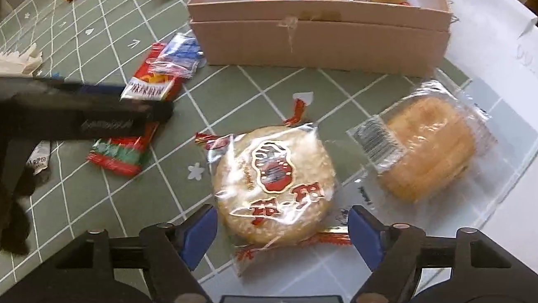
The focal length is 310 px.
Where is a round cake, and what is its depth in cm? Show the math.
Pixel: (273, 178)
Edge pixels: (213, 188), (335, 182)
Span in the image = sqrt((335 - 213)**2 + (188 - 182)**2) = 122 px
Real span ~ 7.4 cm
Distance = focal length * real span / span in the image = 310 * 7.4 / 122 = 18.8 cm
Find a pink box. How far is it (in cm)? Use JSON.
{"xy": [237, 29], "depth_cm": 22.7}
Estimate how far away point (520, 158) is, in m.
0.18
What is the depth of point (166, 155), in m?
0.23
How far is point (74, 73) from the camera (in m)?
0.31
